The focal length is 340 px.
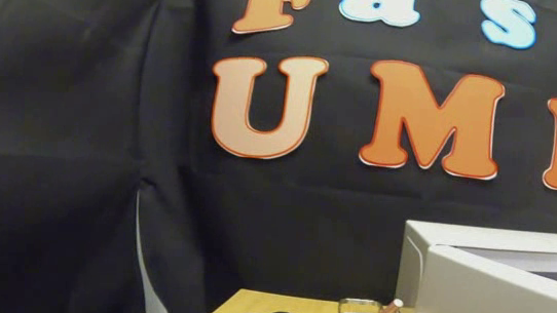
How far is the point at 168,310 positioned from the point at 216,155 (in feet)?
1.818

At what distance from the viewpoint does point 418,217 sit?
733 millimetres

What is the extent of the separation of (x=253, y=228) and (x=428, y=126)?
20.84 inches

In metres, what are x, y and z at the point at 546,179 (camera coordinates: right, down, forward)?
(0.703, 0.043, 0.662)

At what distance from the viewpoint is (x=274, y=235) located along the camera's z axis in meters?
0.807

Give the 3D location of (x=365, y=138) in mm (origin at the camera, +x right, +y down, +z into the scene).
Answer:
(209, -54, 784)

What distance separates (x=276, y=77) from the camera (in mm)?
851

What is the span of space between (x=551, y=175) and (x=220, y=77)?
37.69 inches

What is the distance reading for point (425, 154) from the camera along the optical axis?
746 mm

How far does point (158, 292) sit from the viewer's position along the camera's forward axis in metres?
0.866

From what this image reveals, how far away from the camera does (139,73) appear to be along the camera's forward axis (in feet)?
2.837

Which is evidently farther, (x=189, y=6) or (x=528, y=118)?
(x=189, y=6)

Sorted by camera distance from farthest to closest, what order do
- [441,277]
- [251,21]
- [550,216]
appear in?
1. [251,21]
2. [550,216]
3. [441,277]

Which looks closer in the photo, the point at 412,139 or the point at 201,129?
the point at 412,139

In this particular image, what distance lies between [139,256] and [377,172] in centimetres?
69.7

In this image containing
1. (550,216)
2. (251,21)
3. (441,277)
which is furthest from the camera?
(251,21)

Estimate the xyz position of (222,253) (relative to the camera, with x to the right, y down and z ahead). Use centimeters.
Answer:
(-16.4, 29.4, 86.2)

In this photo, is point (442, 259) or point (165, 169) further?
point (165, 169)

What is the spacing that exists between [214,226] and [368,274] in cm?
43.2

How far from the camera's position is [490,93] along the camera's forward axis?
0.728 meters

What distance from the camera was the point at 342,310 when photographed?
0.474 meters

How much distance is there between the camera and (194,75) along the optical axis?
0.922m

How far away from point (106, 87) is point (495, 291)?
2.947ft
